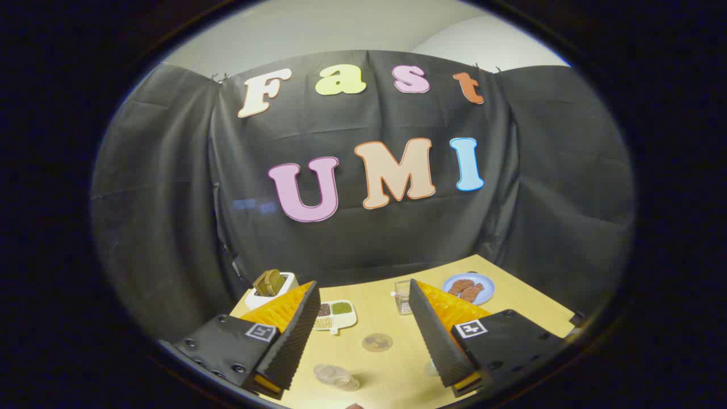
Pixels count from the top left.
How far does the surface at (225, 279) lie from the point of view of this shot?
66.3 centimetres

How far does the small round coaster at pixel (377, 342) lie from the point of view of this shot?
39.0 centimetres

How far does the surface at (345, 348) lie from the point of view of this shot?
36.8 centimetres

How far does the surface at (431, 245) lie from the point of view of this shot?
87.1 centimetres

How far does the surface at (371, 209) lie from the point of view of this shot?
79.9 centimetres

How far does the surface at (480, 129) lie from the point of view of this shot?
80.8 centimetres

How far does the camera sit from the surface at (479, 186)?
85.3 centimetres

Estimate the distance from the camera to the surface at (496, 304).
43.4 centimetres

